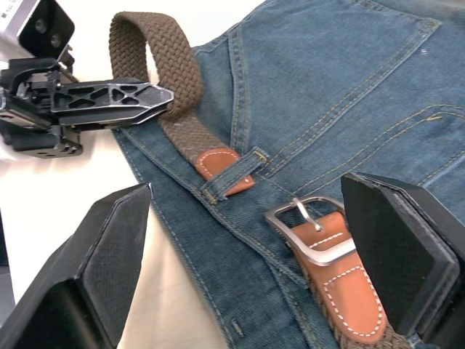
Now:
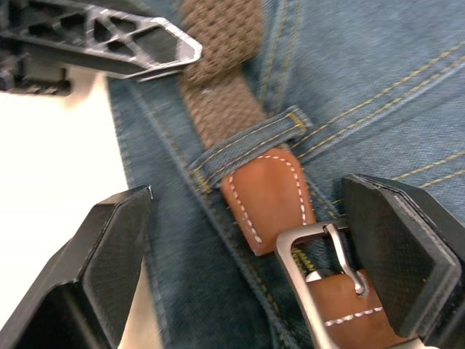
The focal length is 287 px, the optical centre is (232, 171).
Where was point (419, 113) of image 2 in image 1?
[327, 140]
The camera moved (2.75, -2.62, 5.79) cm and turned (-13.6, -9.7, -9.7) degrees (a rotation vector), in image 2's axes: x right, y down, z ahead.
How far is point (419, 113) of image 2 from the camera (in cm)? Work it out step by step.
Match in image 1: (327, 140)
Lens distortion: small
Corrected for the turn = (327, 140) rotated by (13.6, 9.7, 9.7) degrees = (402, 86)
Shift in y = 86 − 113 = -27 px
Pixels from centre = 86 − 171 = -85 px
Depth = (focal length × move down − pixels from centre × move ahead) / shift = (287 × (-2.62) − (-85) × 5.79) / (-27) = (-751.94 − (-492.15)) / (-27) = -259.79 / (-27) = 9.6 cm
